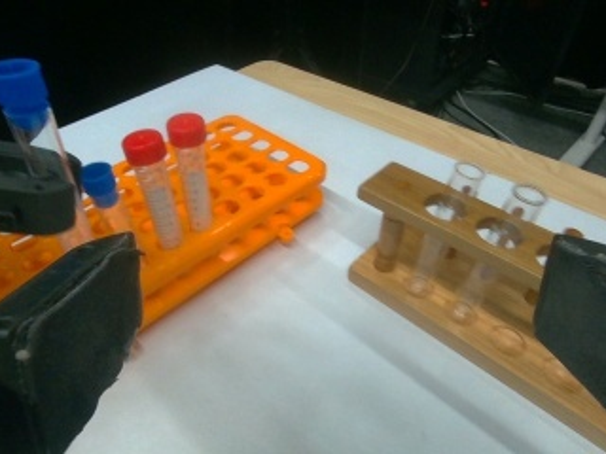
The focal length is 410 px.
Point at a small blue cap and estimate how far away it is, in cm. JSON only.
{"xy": [95, 174], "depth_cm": 19.8}
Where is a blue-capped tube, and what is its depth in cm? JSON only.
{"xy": [12, 74], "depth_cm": 13.4}
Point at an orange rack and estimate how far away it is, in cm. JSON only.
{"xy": [266, 174], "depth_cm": 30.8}
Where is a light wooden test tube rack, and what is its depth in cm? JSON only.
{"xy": [495, 341], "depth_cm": 23.9}
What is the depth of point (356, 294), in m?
0.285
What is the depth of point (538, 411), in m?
0.224
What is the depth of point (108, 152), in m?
0.426
